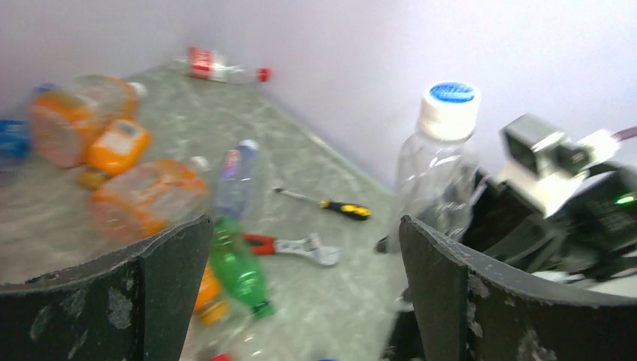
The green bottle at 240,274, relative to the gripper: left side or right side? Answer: Should be left.
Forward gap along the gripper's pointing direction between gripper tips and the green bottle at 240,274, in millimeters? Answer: The green bottle at 240,274 is 105mm ahead.
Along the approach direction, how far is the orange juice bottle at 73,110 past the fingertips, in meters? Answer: 0.265m forward.
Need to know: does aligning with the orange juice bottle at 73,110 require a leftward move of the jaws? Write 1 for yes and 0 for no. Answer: 1
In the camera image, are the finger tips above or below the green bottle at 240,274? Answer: In the camera image, the finger tips are above the green bottle at 240,274.
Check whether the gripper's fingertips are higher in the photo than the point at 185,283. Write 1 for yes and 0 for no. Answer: 1.
